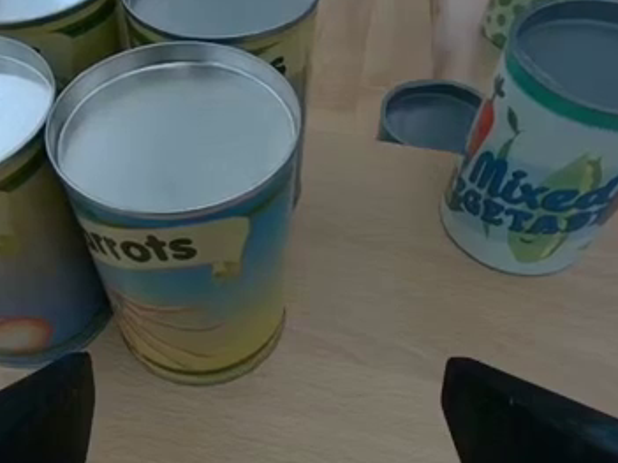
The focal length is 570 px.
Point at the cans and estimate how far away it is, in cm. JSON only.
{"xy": [171, 196], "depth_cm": 13.9}
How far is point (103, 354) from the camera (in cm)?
22.8
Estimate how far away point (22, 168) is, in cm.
15.3
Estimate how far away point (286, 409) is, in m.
0.213
